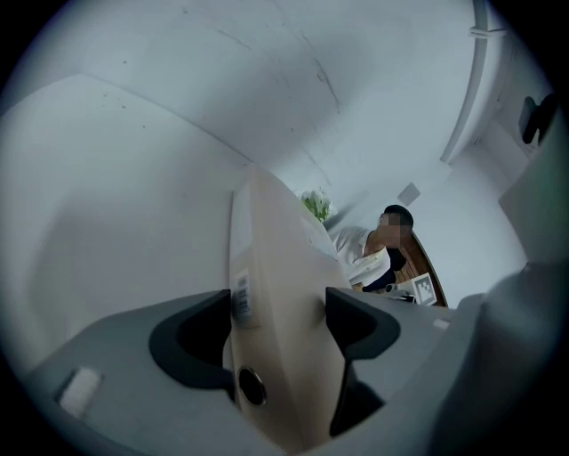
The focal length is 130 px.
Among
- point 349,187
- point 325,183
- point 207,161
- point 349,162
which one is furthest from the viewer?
point 349,187

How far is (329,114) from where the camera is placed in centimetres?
30.1

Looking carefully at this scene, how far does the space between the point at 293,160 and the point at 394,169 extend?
2.456ft

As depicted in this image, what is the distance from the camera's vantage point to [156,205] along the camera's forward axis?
11.6 centimetres

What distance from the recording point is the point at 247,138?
0.298m

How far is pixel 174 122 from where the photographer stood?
0.589ft

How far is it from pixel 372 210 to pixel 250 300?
148.2cm

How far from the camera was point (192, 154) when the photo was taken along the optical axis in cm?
19.0

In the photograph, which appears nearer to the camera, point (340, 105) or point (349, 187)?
point (340, 105)

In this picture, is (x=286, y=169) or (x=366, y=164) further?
(x=366, y=164)

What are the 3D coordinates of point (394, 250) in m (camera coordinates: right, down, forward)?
(0.971, 0.223, 0.951)

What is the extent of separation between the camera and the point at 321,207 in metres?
0.430

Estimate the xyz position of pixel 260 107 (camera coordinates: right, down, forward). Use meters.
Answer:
(-0.049, -0.264, 0.242)

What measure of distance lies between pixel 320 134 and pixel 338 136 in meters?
0.075

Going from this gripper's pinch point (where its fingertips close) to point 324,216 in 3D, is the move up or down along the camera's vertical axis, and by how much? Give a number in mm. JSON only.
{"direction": "up", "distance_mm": 81}

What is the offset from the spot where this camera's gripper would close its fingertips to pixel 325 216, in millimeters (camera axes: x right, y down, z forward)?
(146, -82, 346)

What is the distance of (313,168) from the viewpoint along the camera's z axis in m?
0.470

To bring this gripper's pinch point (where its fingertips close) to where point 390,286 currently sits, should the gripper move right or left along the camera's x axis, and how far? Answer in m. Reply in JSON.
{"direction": "right", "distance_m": 0.233}

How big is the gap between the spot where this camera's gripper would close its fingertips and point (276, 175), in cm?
40.1

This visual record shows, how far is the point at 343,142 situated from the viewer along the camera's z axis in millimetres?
403

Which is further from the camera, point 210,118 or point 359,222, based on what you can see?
point 359,222

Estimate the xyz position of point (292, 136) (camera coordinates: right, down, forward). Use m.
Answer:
(0.031, -0.246, 0.335)

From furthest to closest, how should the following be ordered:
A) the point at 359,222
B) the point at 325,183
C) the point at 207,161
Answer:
1. the point at 359,222
2. the point at 325,183
3. the point at 207,161

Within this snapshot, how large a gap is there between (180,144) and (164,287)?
219 mm

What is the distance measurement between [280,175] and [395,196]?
137.2 cm

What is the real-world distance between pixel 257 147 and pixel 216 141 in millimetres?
109

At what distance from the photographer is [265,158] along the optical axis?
37.0cm
